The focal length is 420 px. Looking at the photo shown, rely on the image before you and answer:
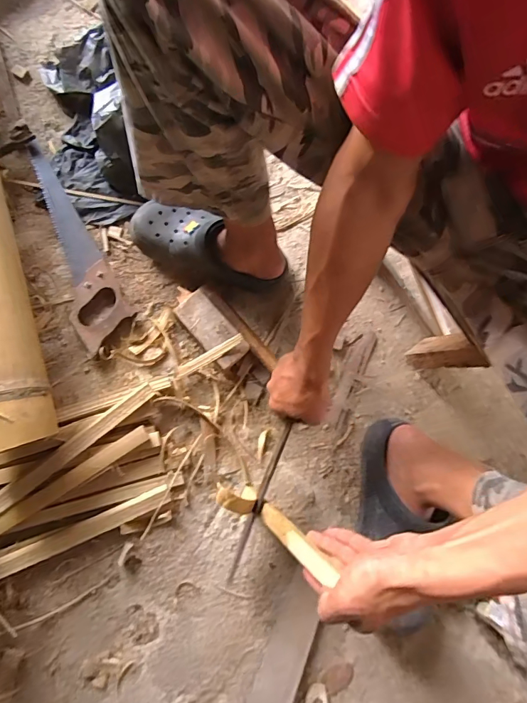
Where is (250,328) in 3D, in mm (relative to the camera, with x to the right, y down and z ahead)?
(-27, -50, 719)

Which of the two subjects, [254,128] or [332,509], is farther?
[332,509]

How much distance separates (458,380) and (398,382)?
4.23 inches

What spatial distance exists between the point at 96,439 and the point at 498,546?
19.23 inches

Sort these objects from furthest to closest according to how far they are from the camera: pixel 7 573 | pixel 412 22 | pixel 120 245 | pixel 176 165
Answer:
pixel 120 245, pixel 7 573, pixel 176 165, pixel 412 22

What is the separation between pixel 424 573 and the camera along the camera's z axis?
1.256 ft

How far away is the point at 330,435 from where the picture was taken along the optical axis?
72.9 cm

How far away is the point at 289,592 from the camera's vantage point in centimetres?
66.5

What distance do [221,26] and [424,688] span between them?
2.755 ft

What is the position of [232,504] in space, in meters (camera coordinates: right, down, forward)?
(-0.043, 0.180, 0.560)

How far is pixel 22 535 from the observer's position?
615 millimetres

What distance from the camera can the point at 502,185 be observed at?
345 mm

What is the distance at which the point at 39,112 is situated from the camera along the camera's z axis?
69.2 cm

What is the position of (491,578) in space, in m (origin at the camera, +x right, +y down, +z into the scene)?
(0.165, 0.160, 0.362)

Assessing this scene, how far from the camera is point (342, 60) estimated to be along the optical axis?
0.280m

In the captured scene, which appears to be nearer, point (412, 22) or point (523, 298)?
point (412, 22)

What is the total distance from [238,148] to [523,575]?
1.454 ft

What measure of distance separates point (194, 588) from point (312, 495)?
213 mm

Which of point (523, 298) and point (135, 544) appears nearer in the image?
point (523, 298)

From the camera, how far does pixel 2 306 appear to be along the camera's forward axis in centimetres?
51.4

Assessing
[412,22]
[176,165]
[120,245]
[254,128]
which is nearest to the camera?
[412,22]

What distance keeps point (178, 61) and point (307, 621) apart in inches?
28.19

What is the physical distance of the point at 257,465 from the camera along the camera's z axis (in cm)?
68.1
